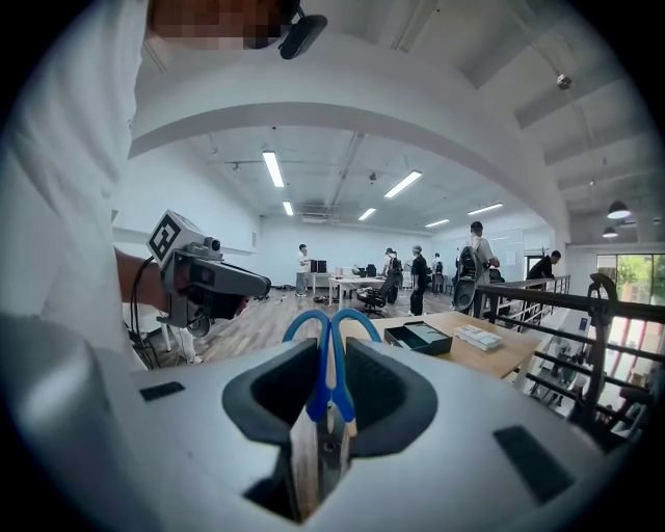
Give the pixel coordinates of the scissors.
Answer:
(325, 386)

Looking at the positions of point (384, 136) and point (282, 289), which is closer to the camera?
point (384, 136)

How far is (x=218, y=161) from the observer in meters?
2.529

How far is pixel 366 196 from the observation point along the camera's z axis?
520.2cm

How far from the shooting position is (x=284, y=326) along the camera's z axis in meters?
2.619

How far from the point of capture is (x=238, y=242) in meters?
4.335

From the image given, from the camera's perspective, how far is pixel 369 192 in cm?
488.0

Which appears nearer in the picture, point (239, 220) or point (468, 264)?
point (468, 264)

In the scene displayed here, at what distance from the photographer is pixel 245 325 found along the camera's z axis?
2471mm

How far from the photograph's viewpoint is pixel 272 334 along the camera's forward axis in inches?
90.47

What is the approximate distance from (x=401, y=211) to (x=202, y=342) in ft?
24.686

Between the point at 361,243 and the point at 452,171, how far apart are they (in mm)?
4033

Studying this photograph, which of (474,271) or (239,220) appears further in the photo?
(239,220)

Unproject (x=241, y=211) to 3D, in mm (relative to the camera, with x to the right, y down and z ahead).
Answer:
(-2826, -1635, 4331)

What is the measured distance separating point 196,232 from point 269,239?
633.6 cm

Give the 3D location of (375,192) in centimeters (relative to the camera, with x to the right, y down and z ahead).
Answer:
(142.2, -237.3, 484.6)

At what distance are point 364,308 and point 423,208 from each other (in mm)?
4970

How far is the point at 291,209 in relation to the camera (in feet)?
15.534
